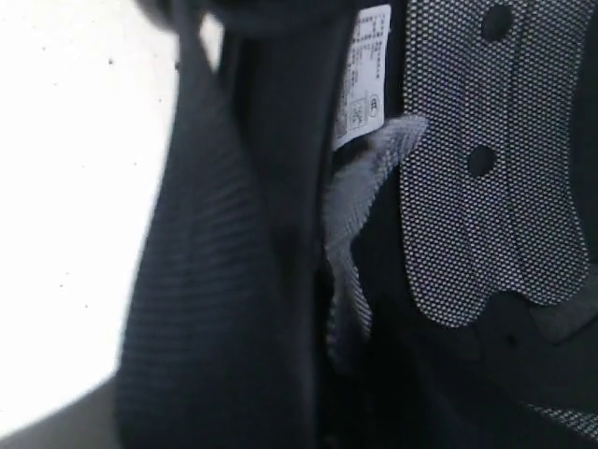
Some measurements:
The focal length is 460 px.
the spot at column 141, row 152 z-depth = 17 cm
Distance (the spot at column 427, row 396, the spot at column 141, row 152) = 13 cm
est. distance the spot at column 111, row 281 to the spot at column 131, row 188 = 4 cm
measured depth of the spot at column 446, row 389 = 8 cm
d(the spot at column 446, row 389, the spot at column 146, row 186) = 13 cm
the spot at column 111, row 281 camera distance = 17 cm
